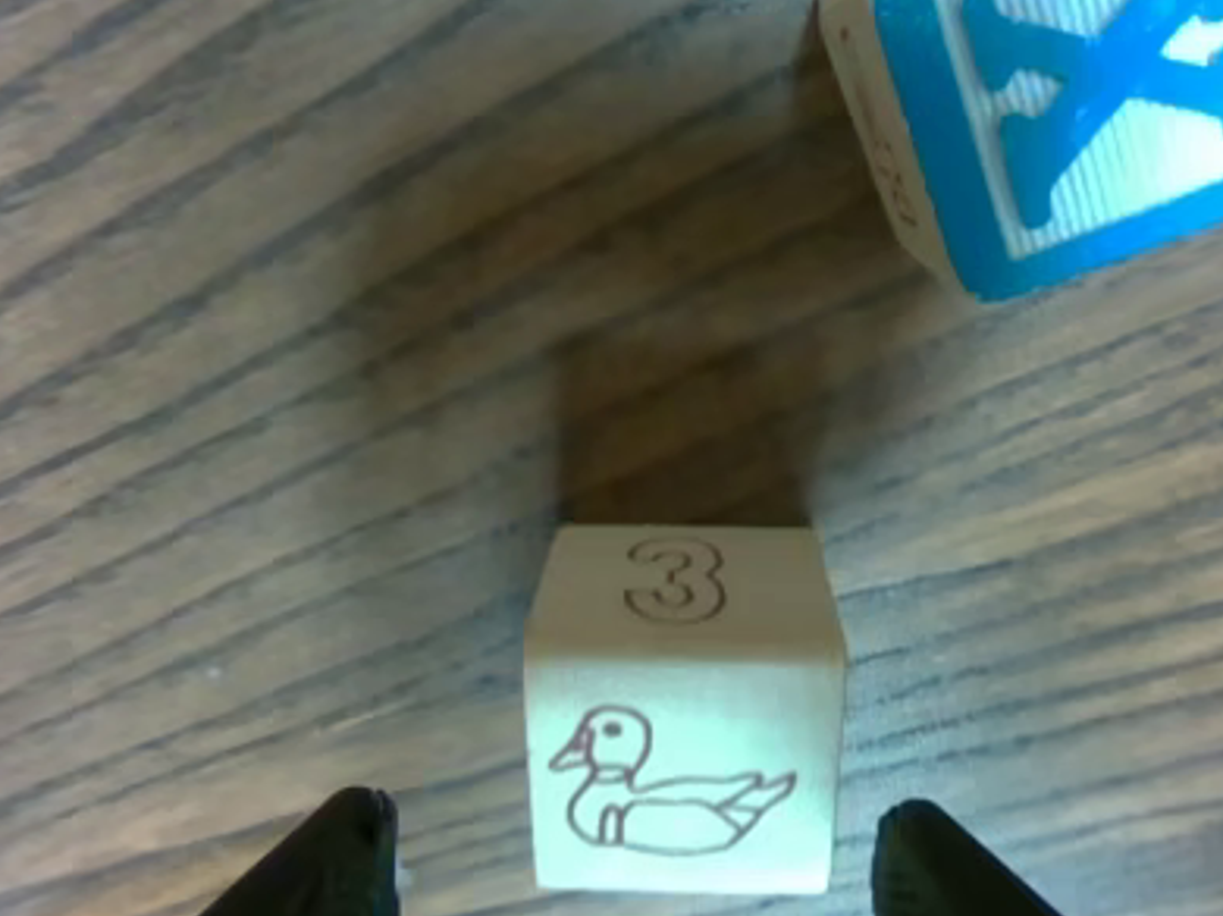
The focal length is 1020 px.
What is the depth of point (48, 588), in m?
0.126
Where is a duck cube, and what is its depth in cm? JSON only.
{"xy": [685, 625], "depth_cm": 9.7}
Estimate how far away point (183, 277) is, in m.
0.112
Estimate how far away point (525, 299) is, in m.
0.112
